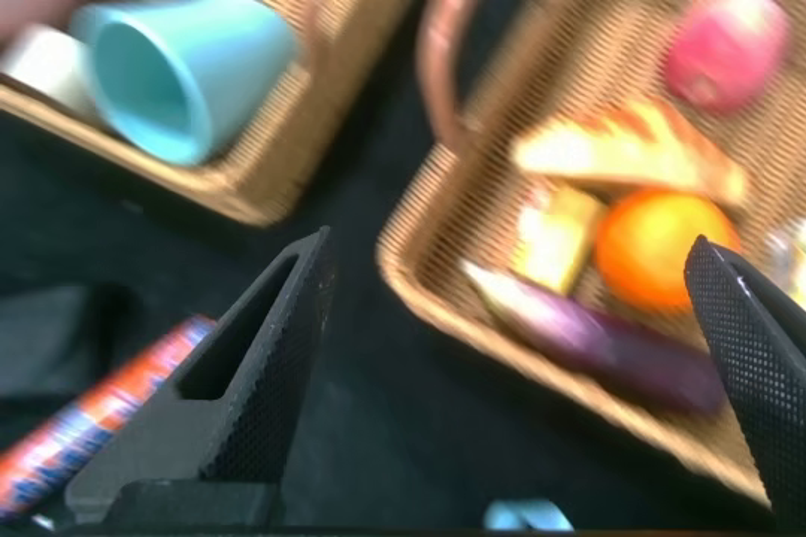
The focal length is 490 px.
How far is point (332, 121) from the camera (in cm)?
33.1
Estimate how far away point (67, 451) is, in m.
0.278
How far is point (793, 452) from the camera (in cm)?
8.3
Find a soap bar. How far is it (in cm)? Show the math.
Pixel: (561, 214)
Endpoints: (522, 222), (589, 250)
Size in pixels = √((589 − 522)² + (250 − 222)²) = 73 px
Physical size ≈ 4.5 cm
Depth = focal length × physical size ÷ size in pixels = 490 × 4.5 ÷ 73 = 30.2 cm
